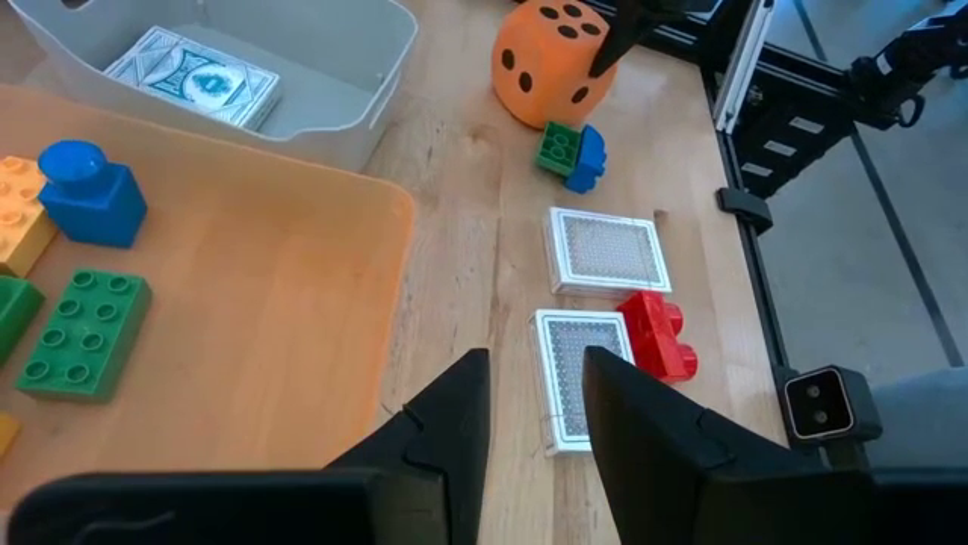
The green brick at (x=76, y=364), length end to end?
6.5 cm
